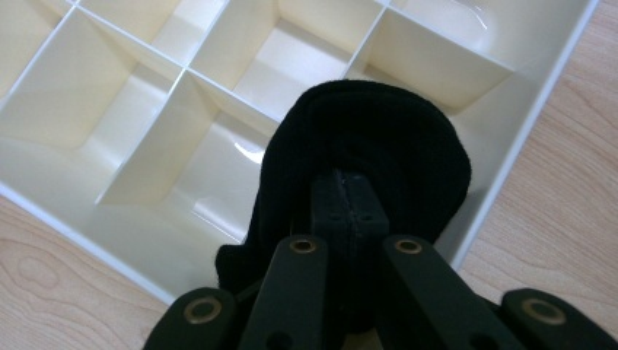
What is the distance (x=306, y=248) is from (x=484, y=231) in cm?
12.8

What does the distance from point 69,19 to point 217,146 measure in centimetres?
8.2

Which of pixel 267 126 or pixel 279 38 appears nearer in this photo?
pixel 267 126

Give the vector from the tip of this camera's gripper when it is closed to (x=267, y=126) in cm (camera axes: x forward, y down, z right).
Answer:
(3.1, -2.8, -2.7)

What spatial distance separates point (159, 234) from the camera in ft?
0.430

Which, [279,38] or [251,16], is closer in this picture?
[251,16]

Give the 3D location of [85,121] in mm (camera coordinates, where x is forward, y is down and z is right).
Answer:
(167, -28, -118)

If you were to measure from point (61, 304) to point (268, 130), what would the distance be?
0.468 feet

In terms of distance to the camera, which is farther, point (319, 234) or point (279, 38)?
point (279, 38)

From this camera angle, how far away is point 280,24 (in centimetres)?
17.8

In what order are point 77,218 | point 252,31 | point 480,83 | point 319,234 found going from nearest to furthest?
point 319,234 → point 77,218 → point 480,83 → point 252,31

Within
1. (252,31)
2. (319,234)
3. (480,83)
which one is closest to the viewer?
(319,234)

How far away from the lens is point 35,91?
5.35 inches

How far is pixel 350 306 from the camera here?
0.081 m

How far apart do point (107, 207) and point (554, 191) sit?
0.211m

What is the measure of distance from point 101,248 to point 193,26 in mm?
140

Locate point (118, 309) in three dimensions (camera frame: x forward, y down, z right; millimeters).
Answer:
(164, 70, -99)

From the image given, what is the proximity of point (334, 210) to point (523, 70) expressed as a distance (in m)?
0.096

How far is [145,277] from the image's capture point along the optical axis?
0.089m

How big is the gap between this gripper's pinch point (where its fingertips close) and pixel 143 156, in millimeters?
80

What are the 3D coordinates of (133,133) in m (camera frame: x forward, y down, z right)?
(0.174, -0.023, -0.097)

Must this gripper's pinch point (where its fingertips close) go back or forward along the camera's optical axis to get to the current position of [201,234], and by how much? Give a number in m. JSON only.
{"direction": "forward", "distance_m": 0.050}

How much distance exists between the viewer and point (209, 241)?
16.1 centimetres

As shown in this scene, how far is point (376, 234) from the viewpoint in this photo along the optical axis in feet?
0.253

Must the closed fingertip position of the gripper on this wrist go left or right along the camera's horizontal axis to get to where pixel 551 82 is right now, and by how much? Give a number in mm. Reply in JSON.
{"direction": "right", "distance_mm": 63}

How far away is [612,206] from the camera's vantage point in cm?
16.1

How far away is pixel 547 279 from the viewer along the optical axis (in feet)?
0.517
